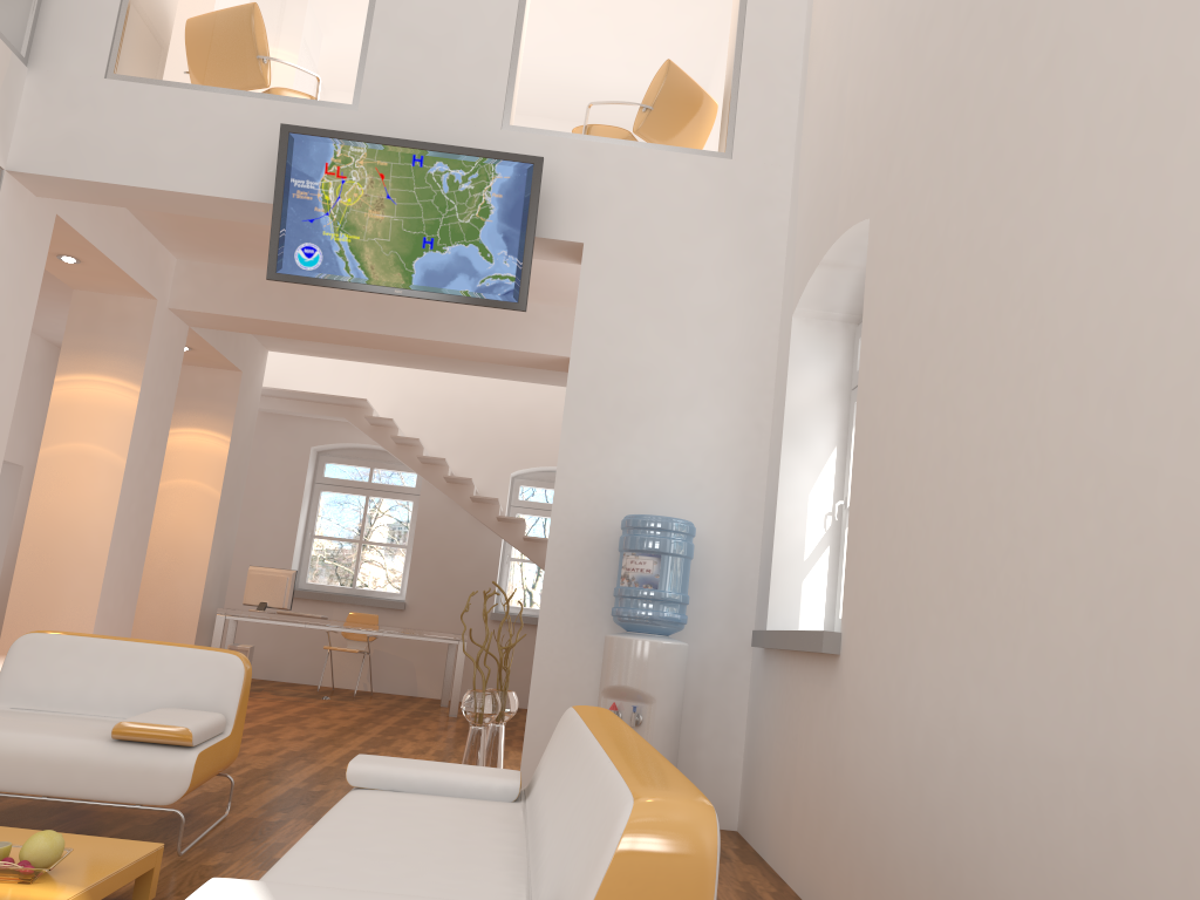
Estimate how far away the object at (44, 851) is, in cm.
261.3
